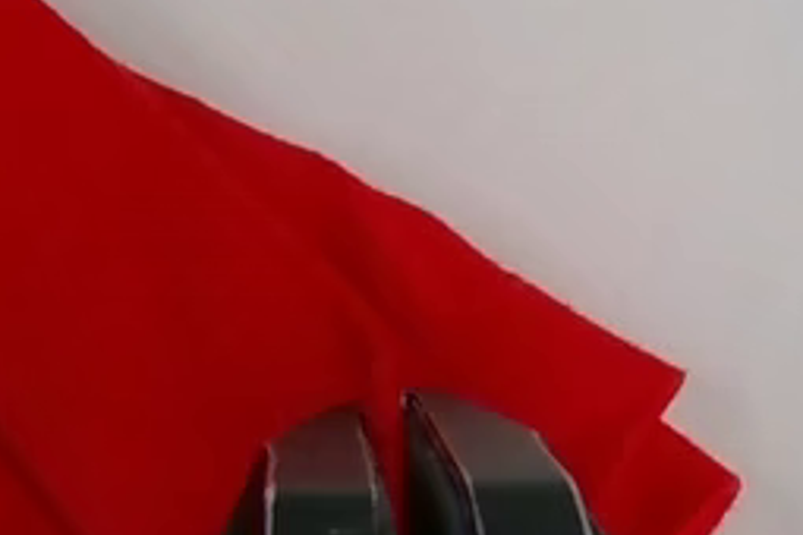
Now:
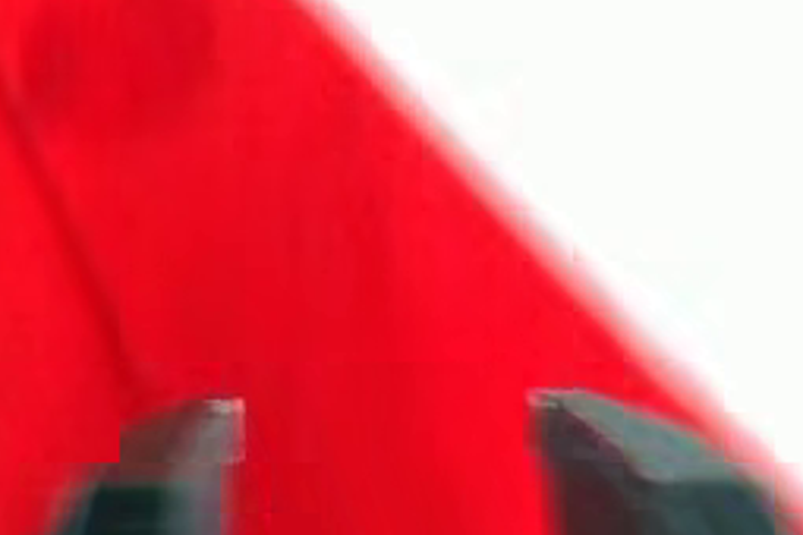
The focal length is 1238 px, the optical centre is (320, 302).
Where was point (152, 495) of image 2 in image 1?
on the gripper
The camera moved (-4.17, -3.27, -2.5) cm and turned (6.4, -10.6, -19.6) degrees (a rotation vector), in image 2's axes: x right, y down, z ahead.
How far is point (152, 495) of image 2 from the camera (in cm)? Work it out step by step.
In image 1: it moves with the camera, so can't triangulate
Estimated depth ≈ 7.8 cm
